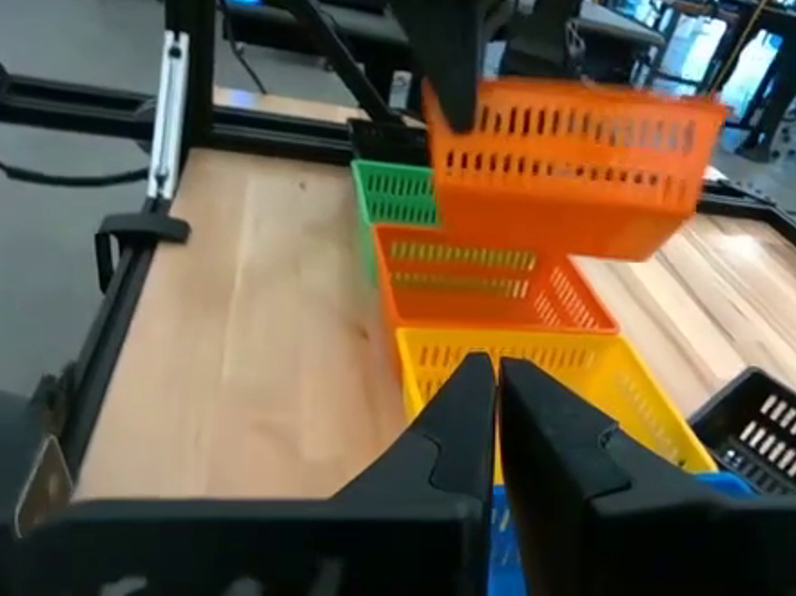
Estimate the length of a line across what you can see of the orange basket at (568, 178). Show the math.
Actual size ≈ 13.2 cm
Edges: (431, 154), (700, 181)
Size in the image = √((700 − 431)² + (181 − 154)²) = 270 px
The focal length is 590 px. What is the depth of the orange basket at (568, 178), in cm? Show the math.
Distance from the camera = focal length × actual size / size in the image = 590 × 13.2 / 270 = 28.8 cm
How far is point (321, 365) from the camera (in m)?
0.372
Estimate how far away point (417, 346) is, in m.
0.340
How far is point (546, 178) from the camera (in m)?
0.290
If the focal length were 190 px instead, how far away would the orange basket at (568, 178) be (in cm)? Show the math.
Distance from the camera = focal length × actual size / size in the image = 190 × 13.2 / 270 = 9.3 cm
